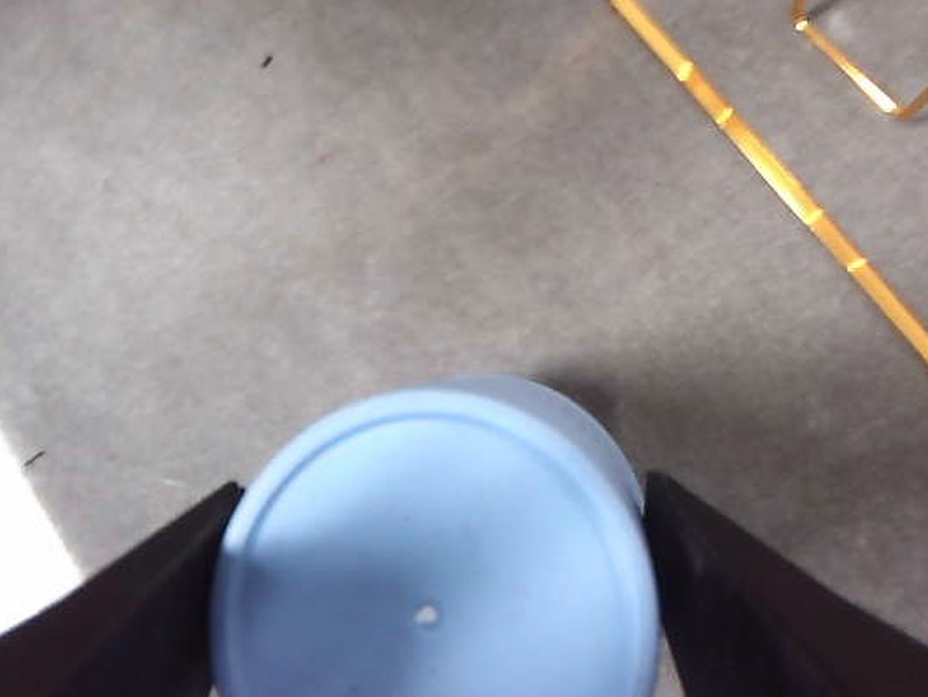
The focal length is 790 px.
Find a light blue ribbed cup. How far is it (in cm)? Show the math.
Pixel: (436, 573)
Edge pixels: (219, 557), (648, 557)
Apparent size = 648 - 219 = 429 px
True size ≈ 5.5 cm
Distance from the camera = focal length × true size / apparent size = 790 × 5.5 / 429 = 10.1 cm
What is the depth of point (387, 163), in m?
0.267
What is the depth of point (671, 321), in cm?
24.2
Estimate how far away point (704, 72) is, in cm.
25.3
